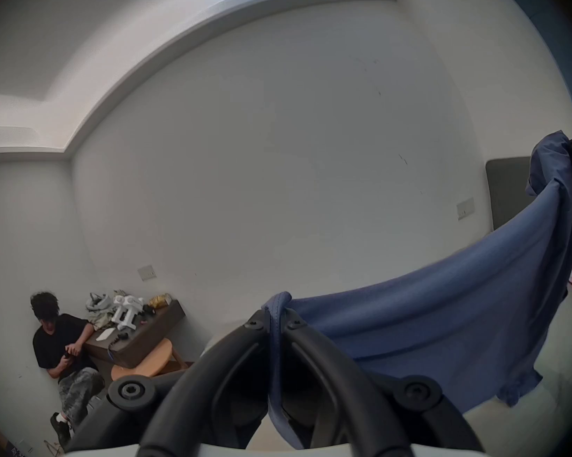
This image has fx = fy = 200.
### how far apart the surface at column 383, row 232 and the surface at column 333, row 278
Approximately 37.3 cm.

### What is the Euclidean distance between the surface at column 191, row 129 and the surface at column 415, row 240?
Approximately 144.6 cm.

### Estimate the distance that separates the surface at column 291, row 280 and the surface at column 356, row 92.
Approximately 110.4 cm.

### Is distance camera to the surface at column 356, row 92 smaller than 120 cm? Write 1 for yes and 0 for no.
1

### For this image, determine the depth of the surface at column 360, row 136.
Approximately 91.1 cm.

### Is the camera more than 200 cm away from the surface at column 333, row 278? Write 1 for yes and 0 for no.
0

